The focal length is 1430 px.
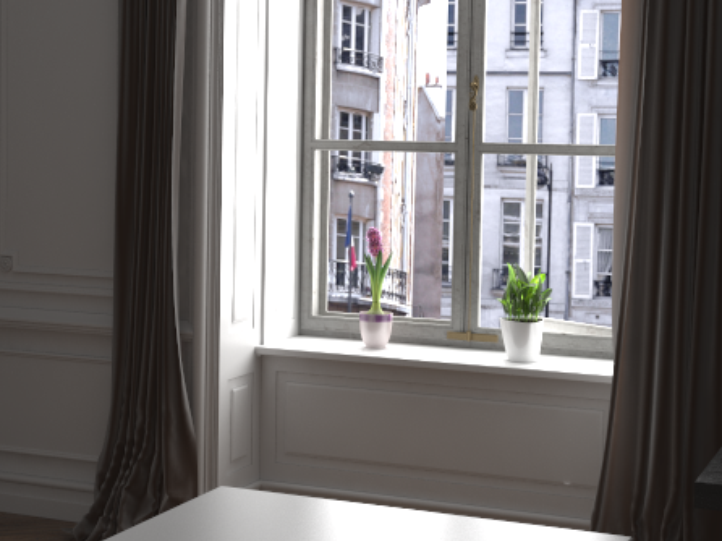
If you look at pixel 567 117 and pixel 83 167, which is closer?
pixel 83 167

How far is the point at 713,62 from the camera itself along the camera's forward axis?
4446mm

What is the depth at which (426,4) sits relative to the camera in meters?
8.52

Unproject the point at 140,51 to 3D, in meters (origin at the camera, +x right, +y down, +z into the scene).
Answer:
(-0.82, -0.82, 5.28)

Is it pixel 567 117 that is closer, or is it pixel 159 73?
pixel 159 73

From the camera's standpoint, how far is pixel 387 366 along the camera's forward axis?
18.0 feet

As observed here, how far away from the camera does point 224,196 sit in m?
5.31

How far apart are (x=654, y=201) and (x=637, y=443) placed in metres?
0.78

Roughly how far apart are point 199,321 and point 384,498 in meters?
0.98

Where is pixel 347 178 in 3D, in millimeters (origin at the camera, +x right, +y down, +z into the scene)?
(-84, -559, 8701)

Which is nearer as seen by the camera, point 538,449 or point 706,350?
point 706,350

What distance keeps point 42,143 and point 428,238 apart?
3.50 m

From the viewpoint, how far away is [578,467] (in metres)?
5.23

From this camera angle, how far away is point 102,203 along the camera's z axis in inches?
216

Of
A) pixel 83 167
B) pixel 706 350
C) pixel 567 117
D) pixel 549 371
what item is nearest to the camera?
pixel 706 350

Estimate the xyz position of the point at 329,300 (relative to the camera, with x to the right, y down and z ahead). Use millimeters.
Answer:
(-194, 181, 8777)

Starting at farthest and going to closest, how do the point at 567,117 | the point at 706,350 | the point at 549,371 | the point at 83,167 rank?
the point at 567,117, the point at 83,167, the point at 549,371, the point at 706,350

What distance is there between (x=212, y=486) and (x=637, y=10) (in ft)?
7.67

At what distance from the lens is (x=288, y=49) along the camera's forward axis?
5.73 metres

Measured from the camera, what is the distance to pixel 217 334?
17.5 ft

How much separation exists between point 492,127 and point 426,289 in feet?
3.46

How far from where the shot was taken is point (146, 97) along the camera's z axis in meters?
5.29

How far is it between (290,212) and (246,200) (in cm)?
38
